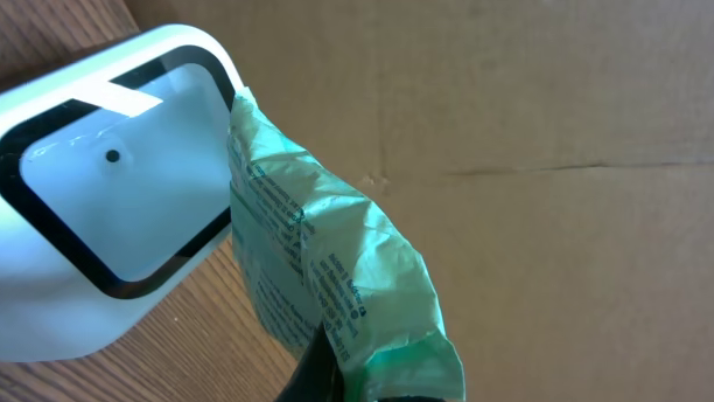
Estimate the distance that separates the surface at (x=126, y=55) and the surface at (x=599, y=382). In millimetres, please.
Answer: 441
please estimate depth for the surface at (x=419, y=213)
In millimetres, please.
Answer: 284
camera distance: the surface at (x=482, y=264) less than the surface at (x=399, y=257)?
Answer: no
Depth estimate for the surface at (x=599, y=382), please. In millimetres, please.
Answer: 355
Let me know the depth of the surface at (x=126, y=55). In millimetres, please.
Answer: 124
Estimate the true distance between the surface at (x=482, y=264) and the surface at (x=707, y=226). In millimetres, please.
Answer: 140
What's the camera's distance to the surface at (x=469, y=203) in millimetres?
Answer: 267
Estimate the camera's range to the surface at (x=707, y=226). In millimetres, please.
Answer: 228
